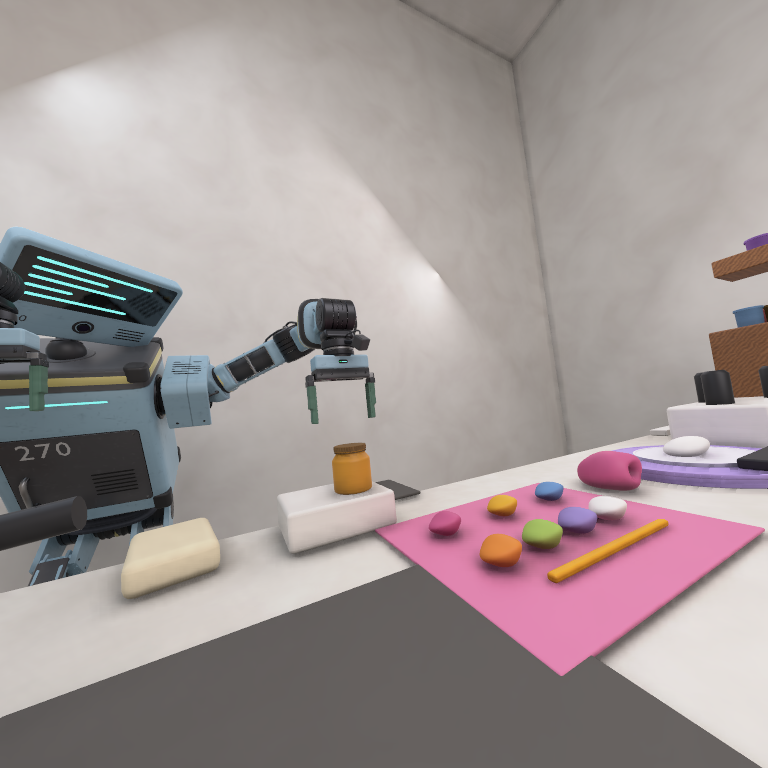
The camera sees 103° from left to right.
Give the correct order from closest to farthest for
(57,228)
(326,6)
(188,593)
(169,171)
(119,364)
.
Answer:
(188,593) → (119,364) → (57,228) → (169,171) → (326,6)

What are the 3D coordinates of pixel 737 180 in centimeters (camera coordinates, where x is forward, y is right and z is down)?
(160.7, 186.4, -107.3)

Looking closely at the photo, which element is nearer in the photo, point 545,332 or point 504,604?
point 504,604

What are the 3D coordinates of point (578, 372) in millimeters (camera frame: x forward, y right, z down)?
(2407, 1536, -91)

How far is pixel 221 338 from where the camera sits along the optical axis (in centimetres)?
151.5

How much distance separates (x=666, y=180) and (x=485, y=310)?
126.2 centimetres

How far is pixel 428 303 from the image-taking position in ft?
6.839

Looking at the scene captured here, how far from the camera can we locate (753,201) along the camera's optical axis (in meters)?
1.562

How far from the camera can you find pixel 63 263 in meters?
0.609

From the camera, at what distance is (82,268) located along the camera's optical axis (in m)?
0.636

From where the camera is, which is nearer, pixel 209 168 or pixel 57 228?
pixel 57 228

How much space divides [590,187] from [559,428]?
1840 millimetres

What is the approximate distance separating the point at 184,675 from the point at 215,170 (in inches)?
80.06

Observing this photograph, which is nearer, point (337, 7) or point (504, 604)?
point (504, 604)

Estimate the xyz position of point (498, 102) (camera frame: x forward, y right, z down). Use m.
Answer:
(2.658, 0.998, -2.455)

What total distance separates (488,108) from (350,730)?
3.628m

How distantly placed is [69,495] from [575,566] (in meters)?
1.130

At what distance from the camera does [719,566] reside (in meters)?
0.363

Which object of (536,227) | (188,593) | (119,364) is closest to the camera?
(188,593)

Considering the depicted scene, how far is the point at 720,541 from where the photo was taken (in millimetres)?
401

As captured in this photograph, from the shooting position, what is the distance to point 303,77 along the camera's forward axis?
1875mm

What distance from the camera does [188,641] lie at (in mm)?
325

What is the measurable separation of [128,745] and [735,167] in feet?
9.313
